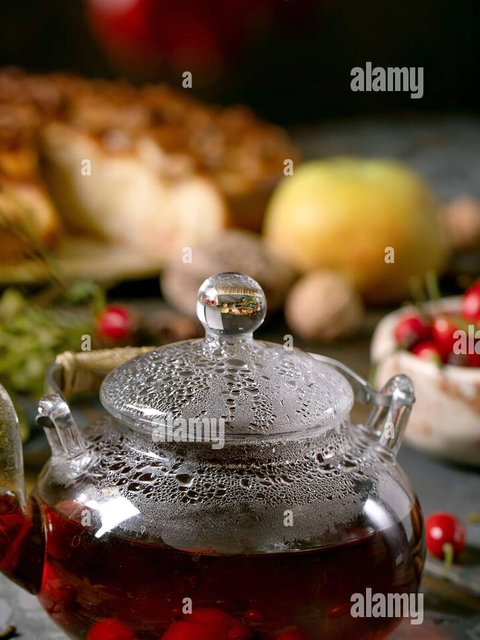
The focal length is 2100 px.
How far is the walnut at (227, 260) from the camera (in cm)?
112.7
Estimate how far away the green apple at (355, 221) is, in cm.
121.0
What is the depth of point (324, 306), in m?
1.093
